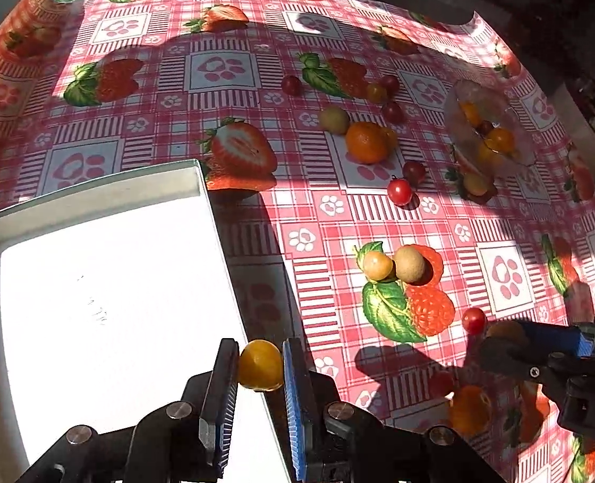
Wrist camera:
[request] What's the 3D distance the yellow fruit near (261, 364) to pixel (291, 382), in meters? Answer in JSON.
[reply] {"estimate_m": 0.019}
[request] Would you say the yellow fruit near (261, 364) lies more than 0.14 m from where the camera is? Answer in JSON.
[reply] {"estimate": false}
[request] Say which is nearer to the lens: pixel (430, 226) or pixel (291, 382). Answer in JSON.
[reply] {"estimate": "pixel (291, 382)"}
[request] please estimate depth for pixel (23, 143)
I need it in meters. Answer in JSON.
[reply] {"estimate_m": 0.220}
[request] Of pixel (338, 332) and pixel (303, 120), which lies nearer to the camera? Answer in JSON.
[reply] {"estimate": "pixel (338, 332)"}
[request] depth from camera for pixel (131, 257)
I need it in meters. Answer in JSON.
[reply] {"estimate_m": 0.201}
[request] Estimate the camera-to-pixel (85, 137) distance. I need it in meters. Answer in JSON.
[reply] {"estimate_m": 0.236}
